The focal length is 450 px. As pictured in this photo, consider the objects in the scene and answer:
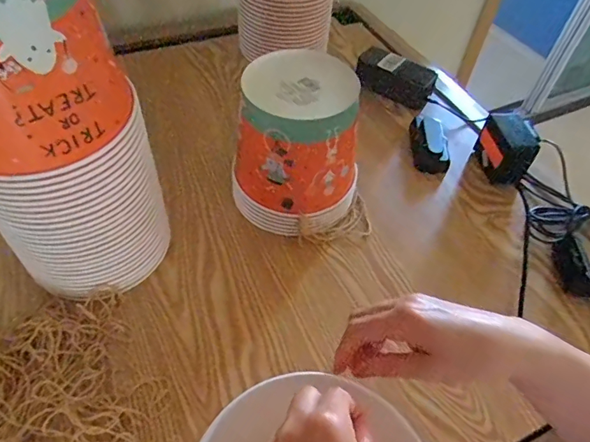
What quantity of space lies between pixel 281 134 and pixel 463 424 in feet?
1.116

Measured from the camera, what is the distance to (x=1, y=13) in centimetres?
27.4

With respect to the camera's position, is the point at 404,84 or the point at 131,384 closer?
the point at 131,384

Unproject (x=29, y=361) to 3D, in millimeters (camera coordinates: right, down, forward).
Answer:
(-254, 134, 428)

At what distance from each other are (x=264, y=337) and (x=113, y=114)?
270 mm

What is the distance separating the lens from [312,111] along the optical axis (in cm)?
46.7

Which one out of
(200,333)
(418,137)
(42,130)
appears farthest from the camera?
(418,137)

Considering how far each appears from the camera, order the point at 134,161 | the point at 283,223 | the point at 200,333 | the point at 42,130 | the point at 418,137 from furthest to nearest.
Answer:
the point at 418,137, the point at 283,223, the point at 200,333, the point at 134,161, the point at 42,130

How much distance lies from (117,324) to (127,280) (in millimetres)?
48

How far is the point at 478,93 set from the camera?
2.026 meters

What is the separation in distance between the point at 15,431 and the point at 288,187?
345mm

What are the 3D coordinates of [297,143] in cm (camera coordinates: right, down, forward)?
(0.2, -8.1, 46.8)

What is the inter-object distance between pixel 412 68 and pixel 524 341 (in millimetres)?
534

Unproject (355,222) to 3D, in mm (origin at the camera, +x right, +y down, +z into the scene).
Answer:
(79, 2, 586)

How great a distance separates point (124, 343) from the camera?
46.3 cm

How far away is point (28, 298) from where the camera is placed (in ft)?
1.603

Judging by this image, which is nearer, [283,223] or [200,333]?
[200,333]

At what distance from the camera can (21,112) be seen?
1.035 ft

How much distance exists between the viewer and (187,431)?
417 mm

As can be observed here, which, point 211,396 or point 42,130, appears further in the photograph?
point 211,396

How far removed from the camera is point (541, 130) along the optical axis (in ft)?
7.385

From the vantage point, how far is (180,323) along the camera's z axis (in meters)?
0.488

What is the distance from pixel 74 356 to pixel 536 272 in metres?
0.533
